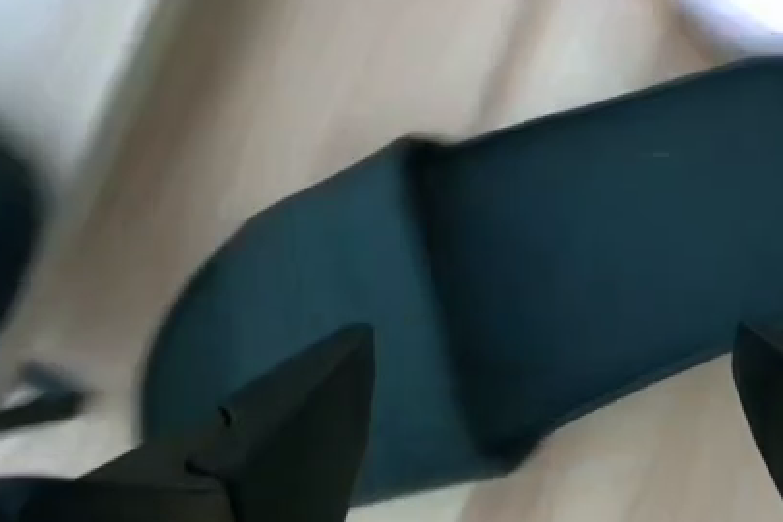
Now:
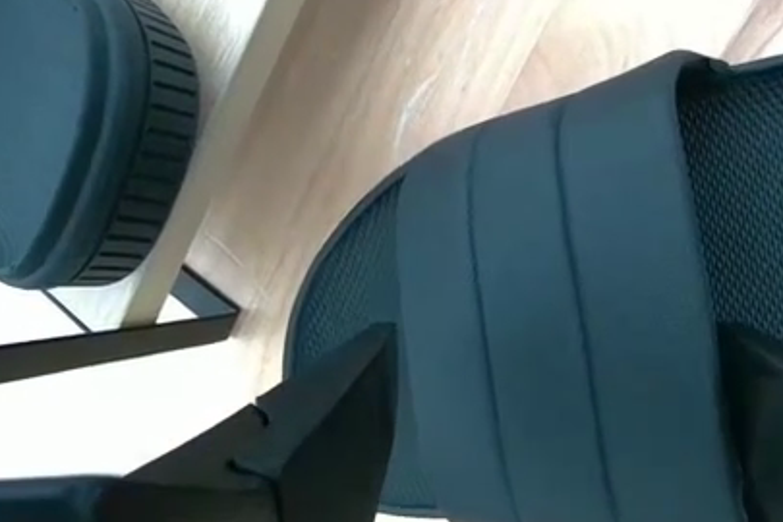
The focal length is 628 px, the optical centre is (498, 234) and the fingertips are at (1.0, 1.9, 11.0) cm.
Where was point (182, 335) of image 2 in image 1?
[28, 414]
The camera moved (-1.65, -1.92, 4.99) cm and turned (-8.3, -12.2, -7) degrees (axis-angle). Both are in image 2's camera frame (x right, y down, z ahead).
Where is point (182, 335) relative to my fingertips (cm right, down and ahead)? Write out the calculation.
Same point in image 1: (28, 414)
Lens distortion: small
Corrected for the turn = (28, 414) rotated by (8.3, 12.2, 7) degrees = (208, 261)
Parallax in y = 261 - 335 = -74 px
Pixels from centre = 261 - 234 = 27 px
Depth = (focal length * move down - pixels from centre * move ahead) / parallax = (628 * (-1.92) - 27 * 4.99) / (-74) = (-1205.76 - 134.73) / (-74) = -1340.49 / (-74) = 18.1 cm
Right of the camera = (x - centre x) * depth / focal length = (182 - 498) * 18.1 / 628 = -9.1 cm
Down from the camera = (y - centre y) * depth / focal length = (335 - 234) * 18.1 / 628 = 2.9 cm
From the fingertips = (right, down, depth) - fingertips = (-9.1, 2.9, 18.1) - (1.0, 1.9, 11.0) = (-10.1, 1.0, 7.1) cm
Between the fingers? no
